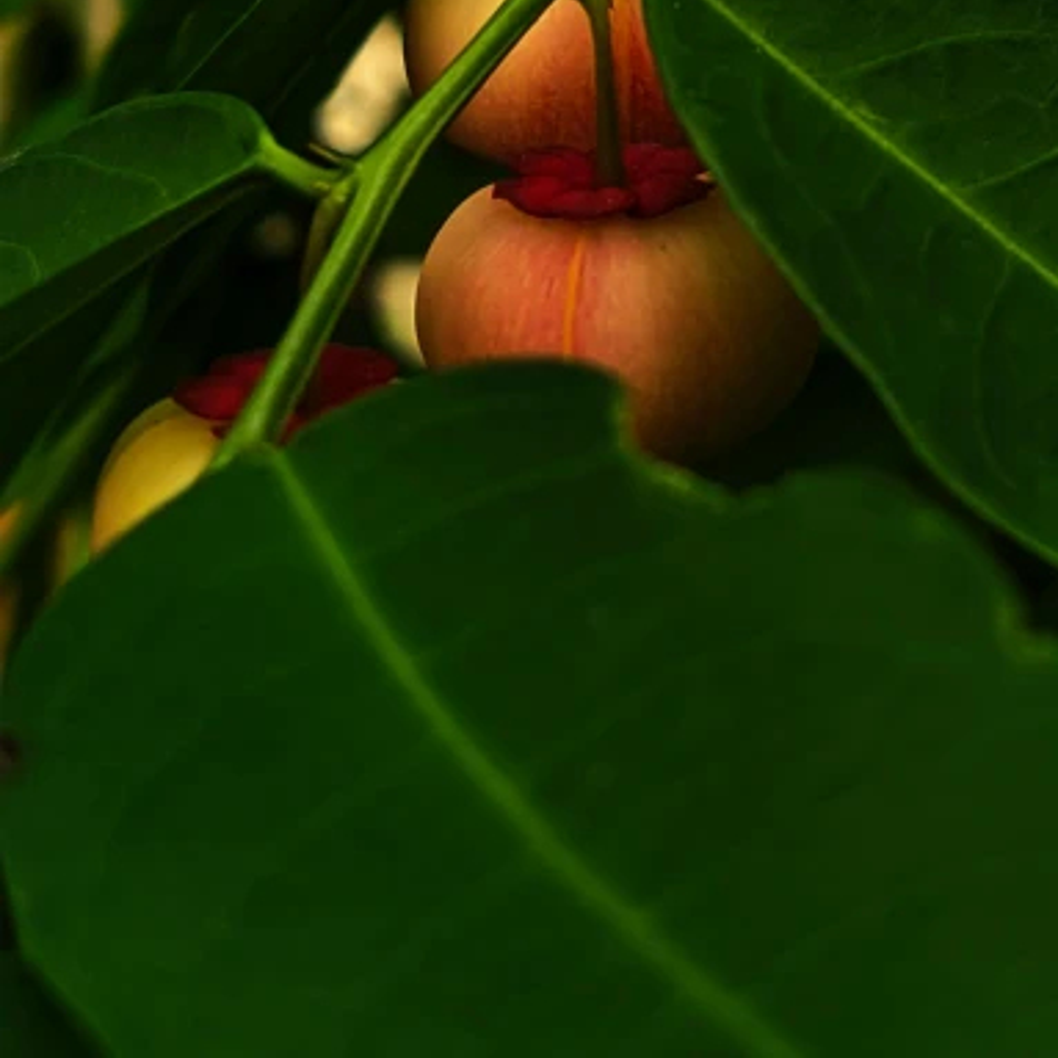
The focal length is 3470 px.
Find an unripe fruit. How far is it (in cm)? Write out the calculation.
Location: (622, 294)
Edge pixels: (443, 227), (810, 363)
Size in the image = √((810 − 443)² + (363 − 227)²) = 391 px
Actual size ≈ 1.5 cm
Depth = focal length × actual size ÷ size in the image = 3470 × 1.5 ÷ 391 = 13.3 cm
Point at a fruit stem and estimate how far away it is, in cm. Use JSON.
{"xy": [603, 73], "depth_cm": 14.0}
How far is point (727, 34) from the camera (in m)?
0.13
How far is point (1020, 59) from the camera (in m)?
0.13
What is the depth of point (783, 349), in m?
0.14
